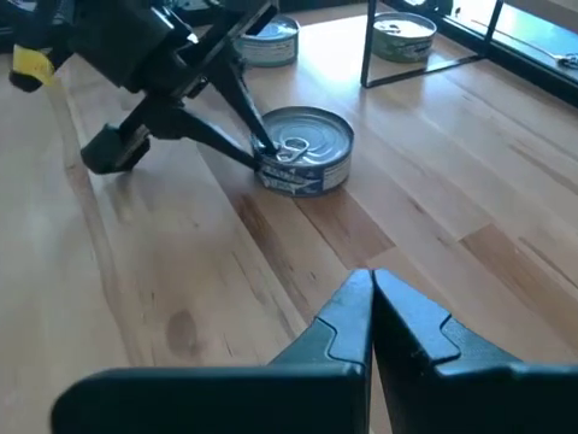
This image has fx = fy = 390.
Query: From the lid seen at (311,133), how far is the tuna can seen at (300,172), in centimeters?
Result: Approx. 4.8 centimeters.
